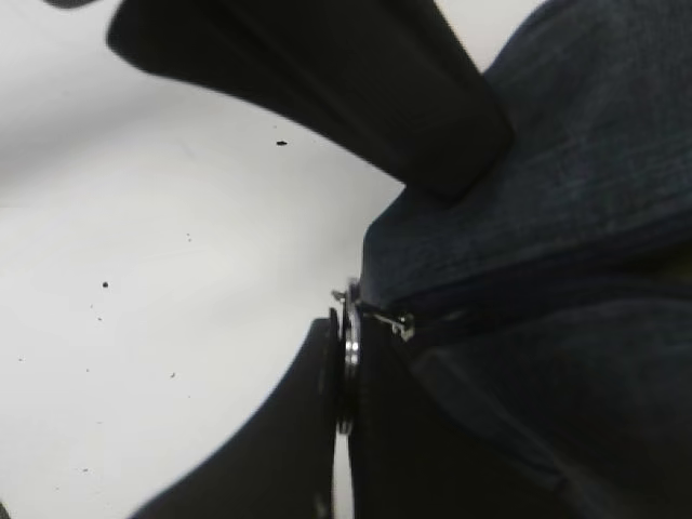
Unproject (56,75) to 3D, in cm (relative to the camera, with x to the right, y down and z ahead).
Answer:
(-20.9, -11.8, 38.3)

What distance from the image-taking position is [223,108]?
36.1cm

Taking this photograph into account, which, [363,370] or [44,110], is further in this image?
[44,110]

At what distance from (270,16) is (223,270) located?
0.692ft

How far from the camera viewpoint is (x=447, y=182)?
0.12 m

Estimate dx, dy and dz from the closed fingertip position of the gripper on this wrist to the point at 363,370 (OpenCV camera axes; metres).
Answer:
(0.004, -0.002, -0.026)

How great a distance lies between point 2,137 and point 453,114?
0.34 metres

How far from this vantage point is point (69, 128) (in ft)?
1.15

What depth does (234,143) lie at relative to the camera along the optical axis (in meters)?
0.34

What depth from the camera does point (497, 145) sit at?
115 millimetres

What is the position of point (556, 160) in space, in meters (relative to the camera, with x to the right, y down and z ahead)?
(0.042, -0.016, 0.108)

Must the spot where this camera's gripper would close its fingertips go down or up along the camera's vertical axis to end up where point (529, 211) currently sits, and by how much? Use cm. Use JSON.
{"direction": "up", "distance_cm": 3.1}

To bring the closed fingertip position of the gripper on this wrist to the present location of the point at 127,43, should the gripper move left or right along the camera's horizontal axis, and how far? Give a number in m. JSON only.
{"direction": "left", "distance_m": 0.036}

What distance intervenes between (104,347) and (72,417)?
34mm

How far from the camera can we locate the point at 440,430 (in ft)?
0.25

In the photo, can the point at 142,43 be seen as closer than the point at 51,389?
Yes

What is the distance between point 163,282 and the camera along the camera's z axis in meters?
0.28

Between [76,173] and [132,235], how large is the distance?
0.07m

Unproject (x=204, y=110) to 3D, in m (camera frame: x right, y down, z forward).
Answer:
(-0.097, -0.087, 0.360)

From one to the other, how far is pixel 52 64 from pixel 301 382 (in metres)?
0.40

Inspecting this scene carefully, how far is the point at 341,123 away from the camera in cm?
10.5

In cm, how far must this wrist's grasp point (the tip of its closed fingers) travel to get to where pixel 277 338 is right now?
14.5

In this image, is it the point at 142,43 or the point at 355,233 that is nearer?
the point at 142,43

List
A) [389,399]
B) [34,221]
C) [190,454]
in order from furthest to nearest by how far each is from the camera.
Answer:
[34,221], [190,454], [389,399]

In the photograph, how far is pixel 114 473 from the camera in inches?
8.99

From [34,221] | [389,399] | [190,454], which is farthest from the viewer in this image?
[34,221]

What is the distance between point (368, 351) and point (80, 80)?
0.36 metres
